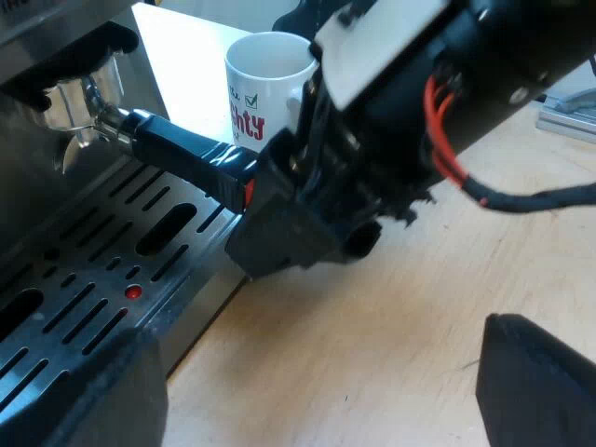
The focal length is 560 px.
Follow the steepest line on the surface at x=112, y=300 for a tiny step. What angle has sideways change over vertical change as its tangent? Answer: 88 deg
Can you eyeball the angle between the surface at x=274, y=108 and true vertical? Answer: 1 deg
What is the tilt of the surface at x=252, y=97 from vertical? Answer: 2 deg
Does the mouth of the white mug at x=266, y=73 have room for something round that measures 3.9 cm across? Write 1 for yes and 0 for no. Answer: 1
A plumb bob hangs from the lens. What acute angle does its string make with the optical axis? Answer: 45 deg
